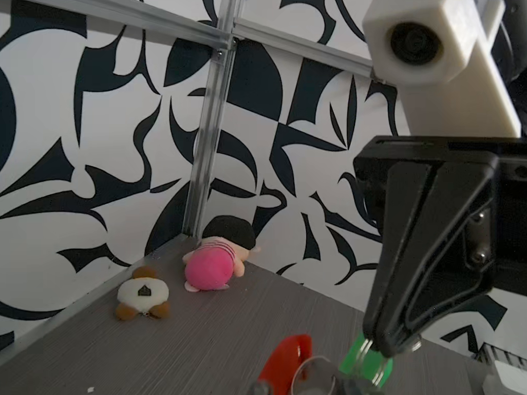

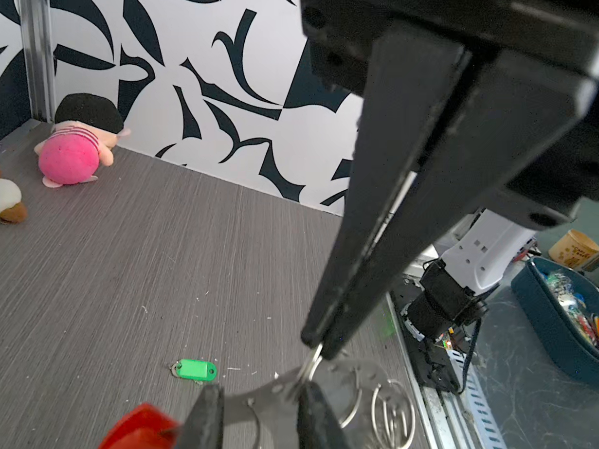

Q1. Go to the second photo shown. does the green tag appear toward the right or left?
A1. left

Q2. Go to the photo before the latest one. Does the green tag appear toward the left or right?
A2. right

